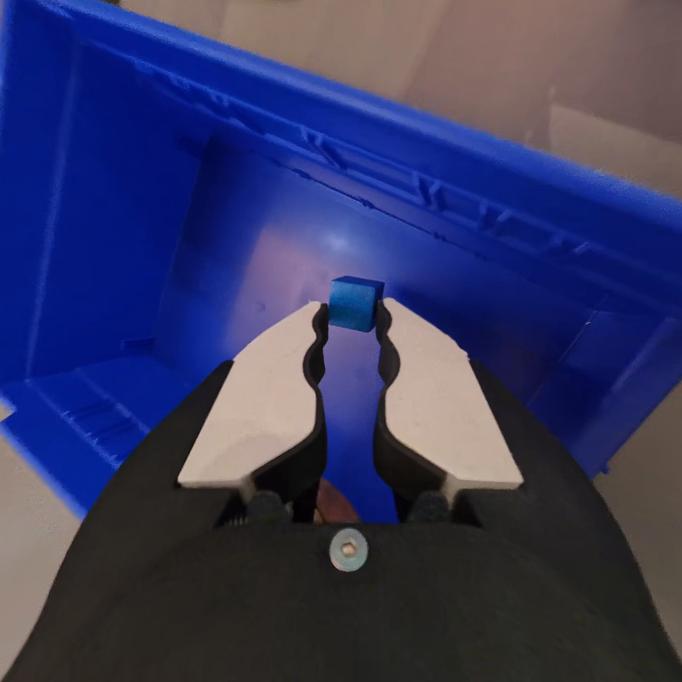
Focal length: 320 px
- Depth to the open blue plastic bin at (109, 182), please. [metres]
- ~0.189 meters
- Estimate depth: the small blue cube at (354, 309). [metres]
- ~0.136 meters
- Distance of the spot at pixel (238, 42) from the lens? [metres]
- ~0.201 meters
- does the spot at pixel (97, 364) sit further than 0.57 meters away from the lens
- no
